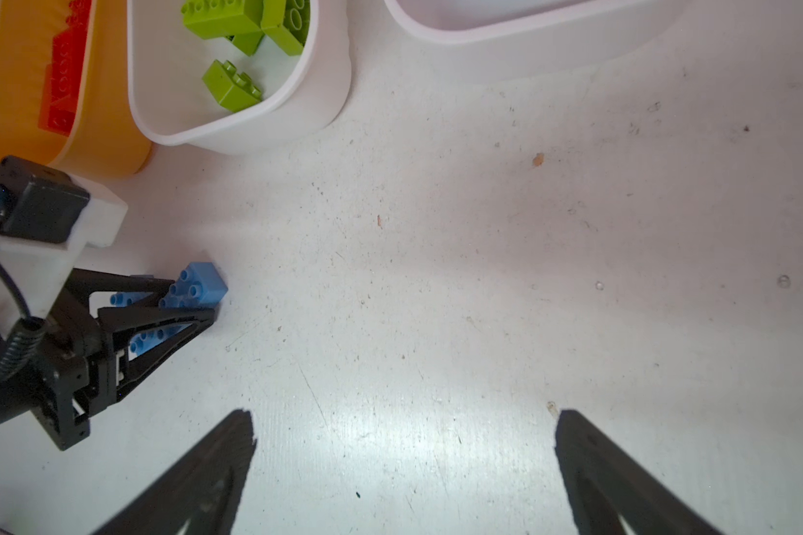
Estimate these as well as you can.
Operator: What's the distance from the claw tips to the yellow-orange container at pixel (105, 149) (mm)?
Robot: 344 millimeters
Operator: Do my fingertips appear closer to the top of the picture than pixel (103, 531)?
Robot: yes
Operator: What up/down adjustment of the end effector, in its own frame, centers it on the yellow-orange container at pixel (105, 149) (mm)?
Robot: 26 millimeters up
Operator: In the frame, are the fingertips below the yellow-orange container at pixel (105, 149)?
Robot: yes
